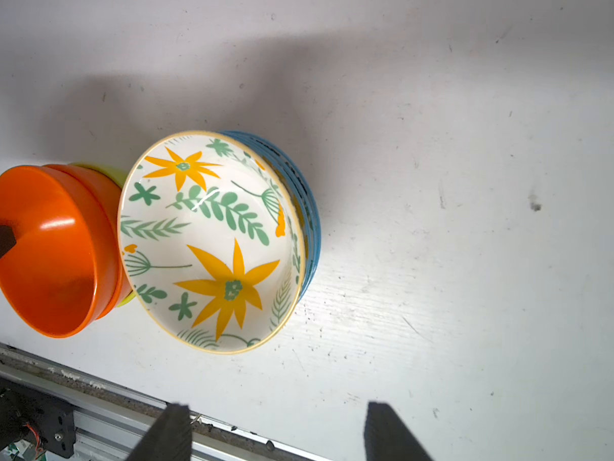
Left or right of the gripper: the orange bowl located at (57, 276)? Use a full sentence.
The lateral correction needed for the orange bowl located at (57, 276) is to the left.
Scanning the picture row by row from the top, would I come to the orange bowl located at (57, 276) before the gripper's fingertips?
Yes.
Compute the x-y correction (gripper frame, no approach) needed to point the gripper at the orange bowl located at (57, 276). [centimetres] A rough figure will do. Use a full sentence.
The alignment correction needed for the orange bowl located at (57, 276) in gripper coordinates is 19 centimetres left and 7 centimetres down.
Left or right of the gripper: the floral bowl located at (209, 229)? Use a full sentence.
The lateral correction needed for the floral bowl located at (209, 229) is to the left.
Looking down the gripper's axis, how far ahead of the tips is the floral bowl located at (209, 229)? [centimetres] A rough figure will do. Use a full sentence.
The forward distance from the fingertips along the gripper's axis to the floral bowl located at (209, 229) is 15 centimetres.
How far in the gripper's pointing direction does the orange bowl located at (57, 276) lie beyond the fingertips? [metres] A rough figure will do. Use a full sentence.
Along where the gripper points, the separation between its tips and the orange bowl located at (57, 276) is 0.18 metres.
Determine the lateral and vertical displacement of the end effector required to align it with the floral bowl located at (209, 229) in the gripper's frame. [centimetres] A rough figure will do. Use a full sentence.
The sideways and vertical offset from the gripper's axis to the floral bowl located at (209, 229) is 5 centimetres left and 2 centimetres down.
